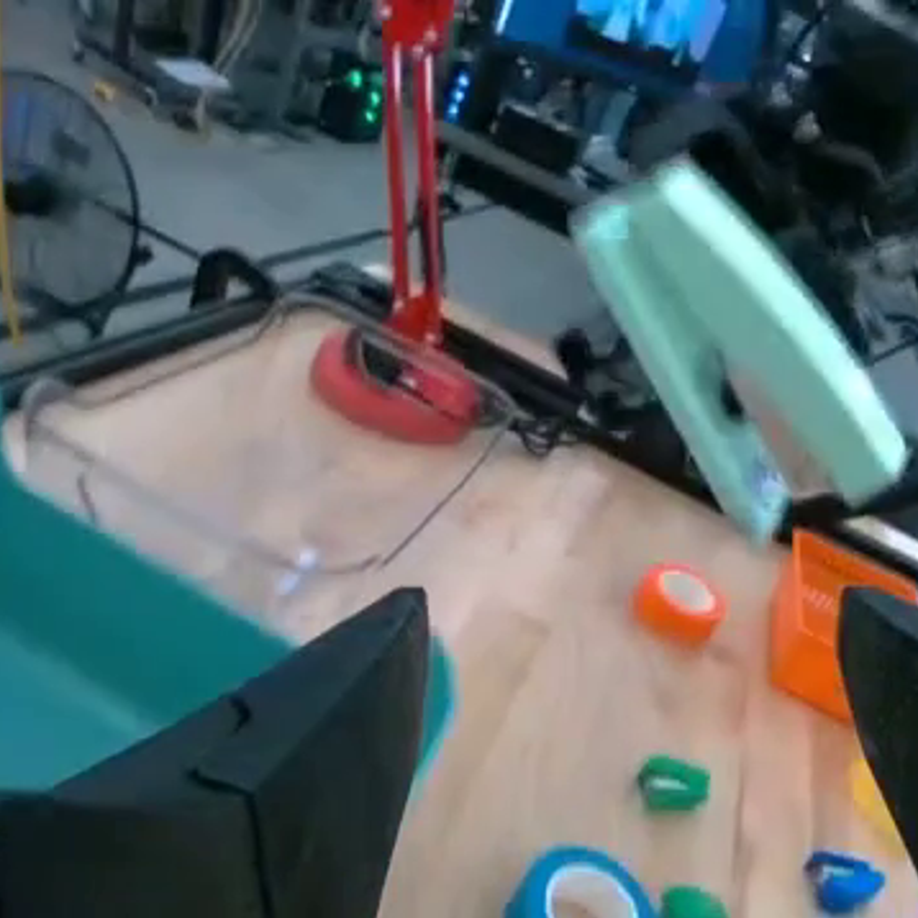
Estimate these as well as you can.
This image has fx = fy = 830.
Distance, please: fingertips to the pale green stapler at pixel column 719, row 319. In centimetres, please.
15.0 centimeters
